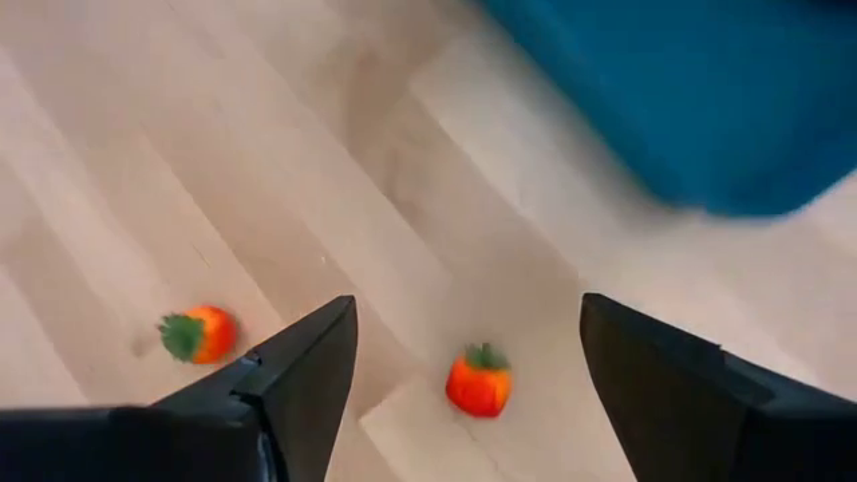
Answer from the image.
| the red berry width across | 3.0 cm. |
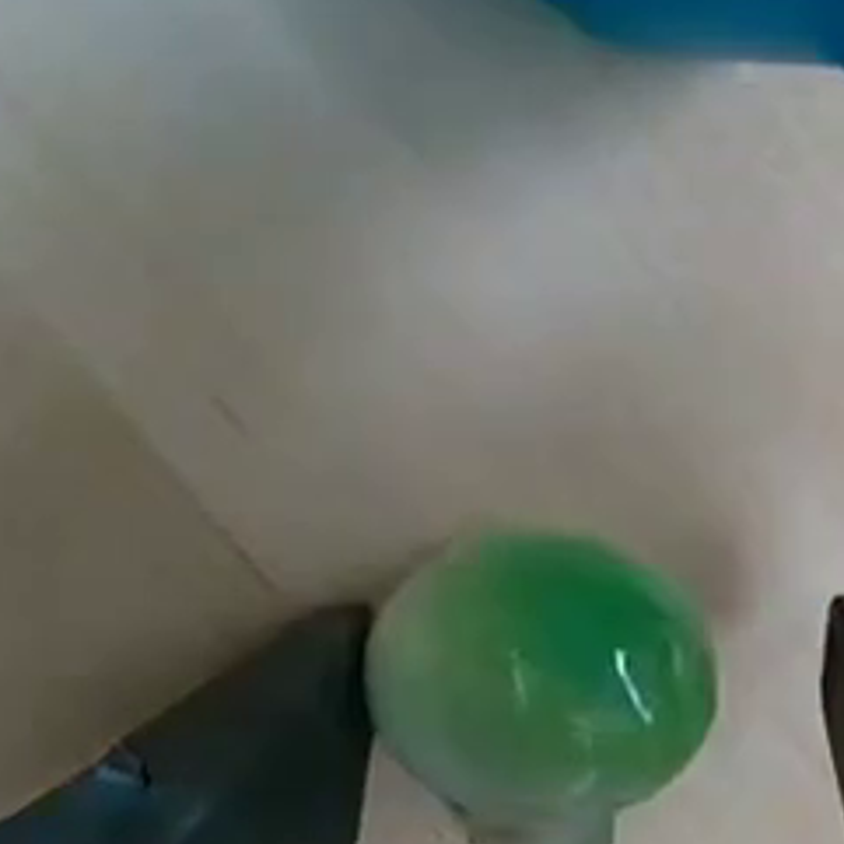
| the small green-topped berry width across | 2.8 cm. |
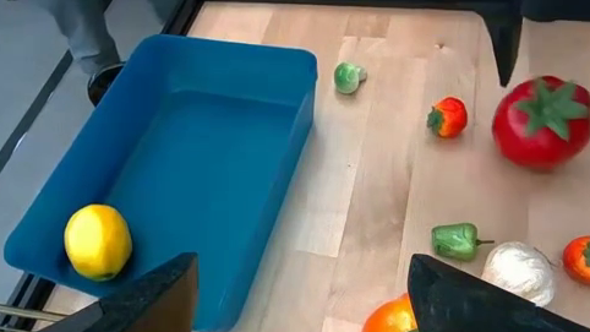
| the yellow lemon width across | 5.2 cm. |
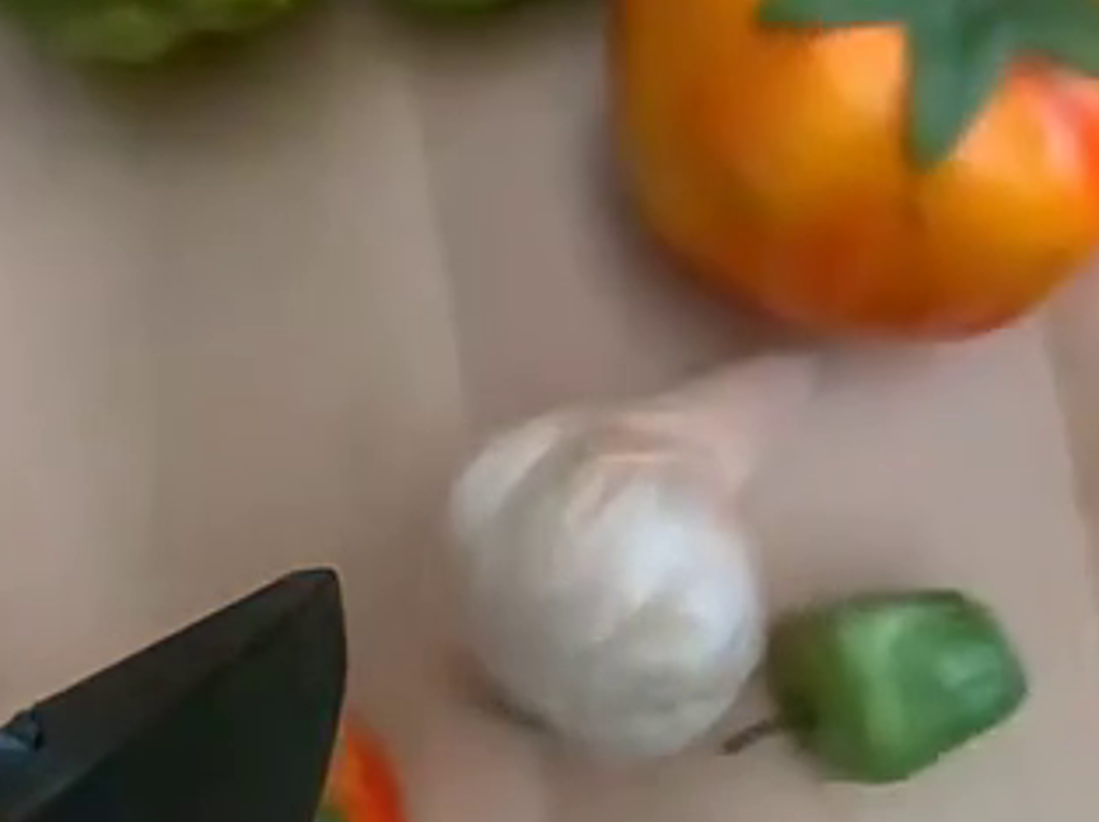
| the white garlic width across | 4.0 cm. |
